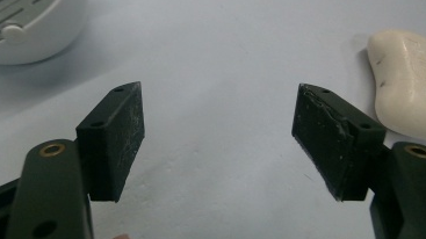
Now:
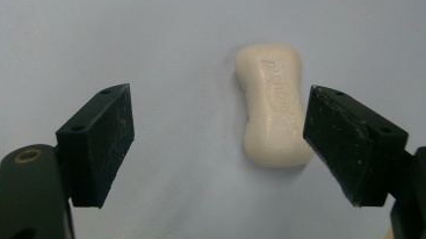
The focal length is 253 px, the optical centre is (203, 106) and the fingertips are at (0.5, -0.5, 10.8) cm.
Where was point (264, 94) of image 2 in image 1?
[408, 63]
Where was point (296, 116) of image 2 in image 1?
out of view
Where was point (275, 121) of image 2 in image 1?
[421, 87]
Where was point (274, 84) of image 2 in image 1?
[418, 58]
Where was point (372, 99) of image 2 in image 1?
out of view
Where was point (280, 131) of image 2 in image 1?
out of view
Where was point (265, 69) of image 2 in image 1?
[408, 44]
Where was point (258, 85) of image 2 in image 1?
[401, 55]
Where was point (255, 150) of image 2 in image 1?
[394, 110]
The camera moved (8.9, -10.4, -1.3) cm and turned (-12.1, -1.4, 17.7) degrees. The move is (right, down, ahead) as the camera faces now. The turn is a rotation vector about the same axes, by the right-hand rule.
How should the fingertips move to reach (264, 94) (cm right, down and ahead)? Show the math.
In image 1: (408, 63)
Lens distortion: small
Without the rotation = (408, 63) rotated by (12.1, 1.4, -17.7) degrees = (404, -66)
Parallax in y = -66 - 94 = -160 px
Pixels from centre = -66 - 106 = -172 px
Depth = (focal length * move down - pixels from centre * move ahead) / parallax = (253 * (-10.4) - (-172) * (-1.3)) / (-160) = (-2631.2 - 223.6) / (-160) = -2854.8 / (-160) = 17.8 cm
Right of the camera = (x - centre x) * depth / focal length = (264 - 203) * 17.8 / 253 = 4.3 cm
Down from the camera = (y - centre y) * depth / focal length = (94 - 106) * 17.8 / 253 = -0.8 cm
Offset = (right, down, depth) - fingertips = (4.3, -0.8, 17.8) - (0.5, -0.5, 10.8) = (3.8, -0.3, 7.0) cm
If I closed now, would that point be between the fingertips? no
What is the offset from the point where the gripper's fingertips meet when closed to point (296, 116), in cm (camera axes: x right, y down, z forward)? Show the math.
In image 1: out of view, so can't triangulate
Estimated depth ~ 17.1 cm
Right of the camera = (x - centre x) * depth / focal length = (296 - 203) * 17.1 / 253 = 6.3 cm
Down from the camera = (y - centre y) * depth / focal length = (116 - 106) * 17.1 / 253 = 0.7 cm
Offset = (right, down, depth) - fingertips = (6.3, 0.7, 17.1) - (0.5, -0.5, 10.8) = (5.8, 1.2, 6.3) cm
If I closed now, would that point be between the fingertips? no
